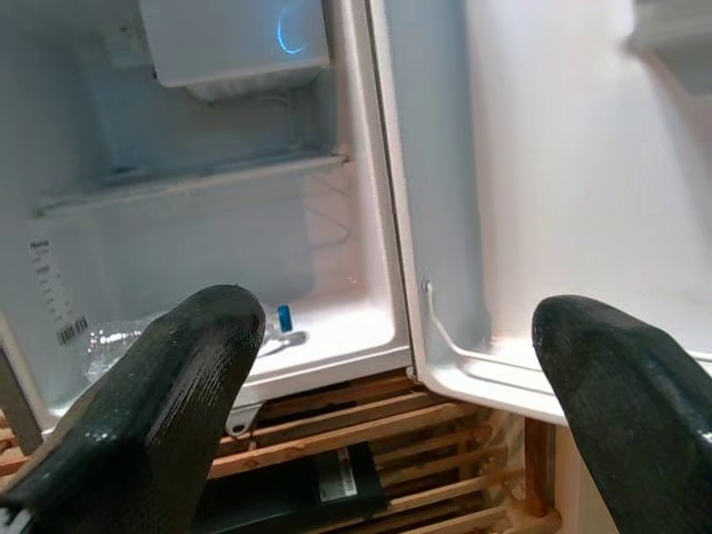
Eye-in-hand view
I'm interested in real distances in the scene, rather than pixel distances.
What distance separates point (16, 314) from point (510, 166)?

433 mm

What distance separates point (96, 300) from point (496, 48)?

492 mm

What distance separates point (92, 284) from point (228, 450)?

261 mm

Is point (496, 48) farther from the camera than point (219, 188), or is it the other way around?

point (219, 188)

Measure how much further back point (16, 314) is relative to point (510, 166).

89 mm

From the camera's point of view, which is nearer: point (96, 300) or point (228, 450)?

point (228, 450)

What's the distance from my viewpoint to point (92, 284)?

522 mm

